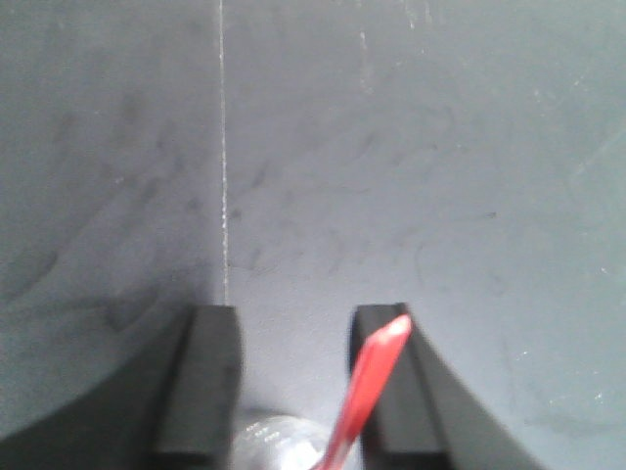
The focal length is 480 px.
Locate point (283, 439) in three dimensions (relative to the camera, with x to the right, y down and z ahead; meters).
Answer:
(-0.007, 0.081, 0.173)

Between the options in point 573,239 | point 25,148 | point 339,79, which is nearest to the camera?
point 25,148

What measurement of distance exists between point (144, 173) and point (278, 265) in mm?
63

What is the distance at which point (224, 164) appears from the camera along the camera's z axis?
0.646ft

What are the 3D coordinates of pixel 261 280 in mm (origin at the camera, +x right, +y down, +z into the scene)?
(-16, 27, 190)

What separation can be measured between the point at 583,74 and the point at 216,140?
0.736 feet

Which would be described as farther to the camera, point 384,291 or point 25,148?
point 384,291

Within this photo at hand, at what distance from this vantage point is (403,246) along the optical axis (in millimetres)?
215

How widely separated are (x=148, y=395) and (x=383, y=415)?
37 millimetres

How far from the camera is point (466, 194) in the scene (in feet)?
0.77

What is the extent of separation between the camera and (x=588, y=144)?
272mm

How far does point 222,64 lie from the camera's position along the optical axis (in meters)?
0.21

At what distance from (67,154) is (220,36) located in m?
0.08

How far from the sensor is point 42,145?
0.18m

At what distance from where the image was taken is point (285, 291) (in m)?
0.19

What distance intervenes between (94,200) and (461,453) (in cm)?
15.2

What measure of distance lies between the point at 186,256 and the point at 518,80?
0.667 ft

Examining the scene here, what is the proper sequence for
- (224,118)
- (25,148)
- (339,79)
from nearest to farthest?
(25,148) < (224,118) < (339,79)

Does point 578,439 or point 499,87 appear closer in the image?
point 578,439

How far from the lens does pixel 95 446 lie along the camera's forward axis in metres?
0.06

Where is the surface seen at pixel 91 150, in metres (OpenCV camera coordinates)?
(-0.078, -0.023, 0.181)

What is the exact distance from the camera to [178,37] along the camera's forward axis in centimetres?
20.5

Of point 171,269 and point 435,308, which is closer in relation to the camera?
point 171,269
